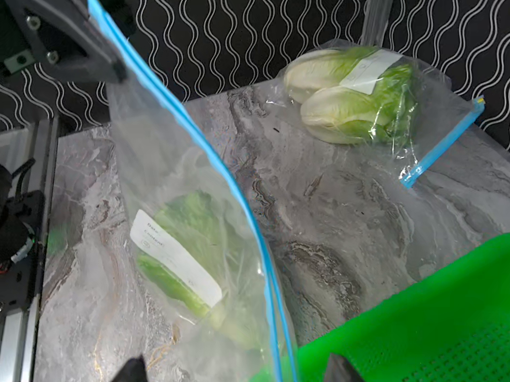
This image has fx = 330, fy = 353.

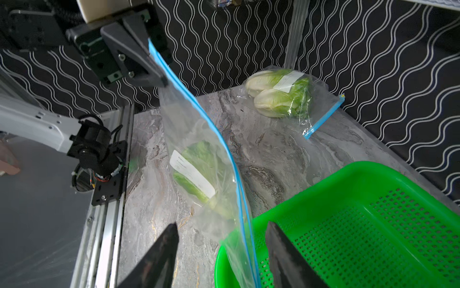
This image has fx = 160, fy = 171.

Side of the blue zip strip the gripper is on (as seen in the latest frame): right
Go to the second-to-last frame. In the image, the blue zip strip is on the left.
